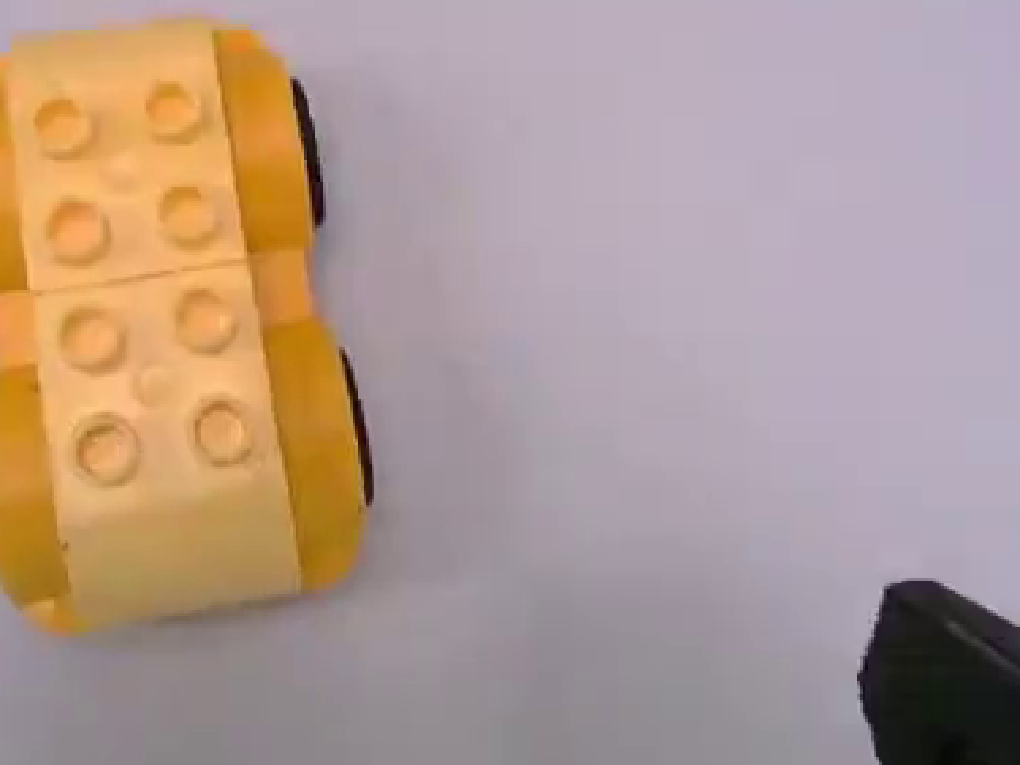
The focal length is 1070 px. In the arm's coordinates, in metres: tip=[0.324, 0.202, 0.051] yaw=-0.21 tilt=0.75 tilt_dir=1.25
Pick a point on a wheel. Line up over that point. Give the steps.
Wheel: at (299, 104)
Spot straight below the gripper: (317, 618)
Error right in the image ~ -0.005 m
Error up in the image ~ 0.084 m
Image right, in the arm's axes = (cos(yaw), sin(yaw)) = (cos(-0.21), sin(-0.21)) = (0.978, -0.208)
Image up, in the arm's axes = (-sin(yaw), cos(yaw)) = (0.208, 0.978)
Move = error right * image right + error up * image up = -0.005 * (0.978, -0.208) + 0.084 * (0.208, 0.978) = (0.013, 0.083) m
New position = tip + move = (0.324, 0.202) + (0.013, 0.083) = (0.337, 0.285) m
Distance to move = sqrt(0.013**2 + 0.083**2) = 0.084 m
Lined up to begin with (within 0.02 m)? 0.084 >= 0.02, so no
